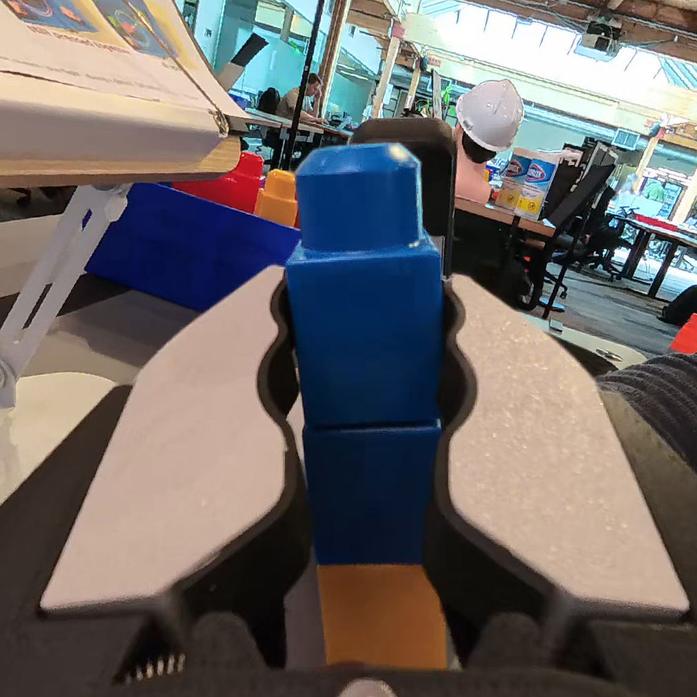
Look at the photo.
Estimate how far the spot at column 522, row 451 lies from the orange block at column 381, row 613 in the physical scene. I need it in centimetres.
around 7.7 centimetres

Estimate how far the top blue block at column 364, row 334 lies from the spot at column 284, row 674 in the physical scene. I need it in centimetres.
around 7.2 centimetres

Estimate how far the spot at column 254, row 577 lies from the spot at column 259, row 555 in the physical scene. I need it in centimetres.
around 0.3 centimetres

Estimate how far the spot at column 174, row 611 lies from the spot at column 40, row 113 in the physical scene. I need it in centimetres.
around 15.0 centimetres

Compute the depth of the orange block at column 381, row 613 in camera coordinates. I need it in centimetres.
around 13.7 centimetres

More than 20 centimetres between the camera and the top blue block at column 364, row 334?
no

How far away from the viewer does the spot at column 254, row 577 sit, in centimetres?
around 7.1 centimetres

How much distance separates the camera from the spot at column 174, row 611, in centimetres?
around 6.4 centimetres

